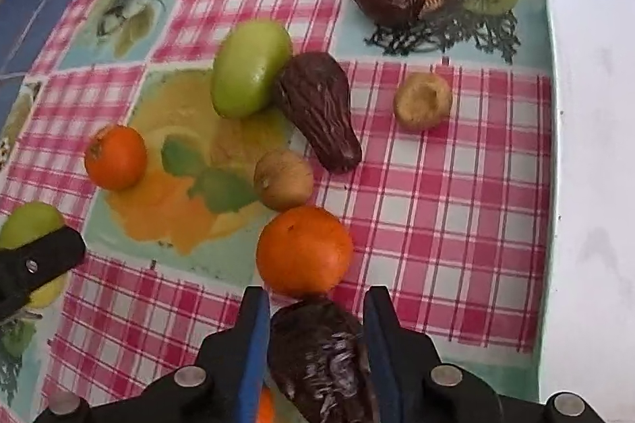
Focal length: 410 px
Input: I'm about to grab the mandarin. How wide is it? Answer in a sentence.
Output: The mandarin is roughly 1.4 inches across.
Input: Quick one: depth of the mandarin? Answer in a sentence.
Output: The mandarin lies at roughly 5.5 inches from the camera.
